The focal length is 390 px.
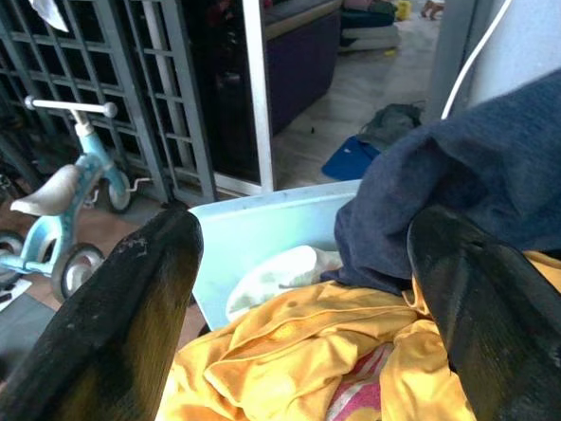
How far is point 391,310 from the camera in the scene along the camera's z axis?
25.0 cm

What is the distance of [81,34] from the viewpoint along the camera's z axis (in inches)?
40.78

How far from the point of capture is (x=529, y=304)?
0.062 m

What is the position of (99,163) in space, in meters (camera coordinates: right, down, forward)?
(-0.525, -0.136, 1.123)

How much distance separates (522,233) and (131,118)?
3.761 ft

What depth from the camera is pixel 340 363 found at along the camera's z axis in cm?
21.4

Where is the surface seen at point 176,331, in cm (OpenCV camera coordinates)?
(-2.2, 2.6, 8.3)

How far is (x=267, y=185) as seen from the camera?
1231mm

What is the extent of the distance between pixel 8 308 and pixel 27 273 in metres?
0.098

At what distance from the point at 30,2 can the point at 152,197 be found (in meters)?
0.618

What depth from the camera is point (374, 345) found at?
0.228 metres

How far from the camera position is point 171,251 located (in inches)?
3.08

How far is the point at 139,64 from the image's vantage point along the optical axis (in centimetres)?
104.1

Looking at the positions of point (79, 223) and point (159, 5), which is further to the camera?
point (79, 223)

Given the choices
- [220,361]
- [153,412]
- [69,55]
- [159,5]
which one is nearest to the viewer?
[153,412]

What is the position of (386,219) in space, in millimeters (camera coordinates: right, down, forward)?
(50, 4, 182)

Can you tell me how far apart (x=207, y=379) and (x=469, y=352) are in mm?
192

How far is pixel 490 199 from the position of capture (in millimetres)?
149

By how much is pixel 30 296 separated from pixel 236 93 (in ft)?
2.612

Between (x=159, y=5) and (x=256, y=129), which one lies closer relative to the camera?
(x=159, y=5)

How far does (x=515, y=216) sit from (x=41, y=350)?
15.4 cm

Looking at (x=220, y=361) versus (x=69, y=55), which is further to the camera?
(x=69, y=55)

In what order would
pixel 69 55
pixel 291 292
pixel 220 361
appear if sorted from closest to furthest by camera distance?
pixel 220 361, pixel 291 292, pixel 69 55
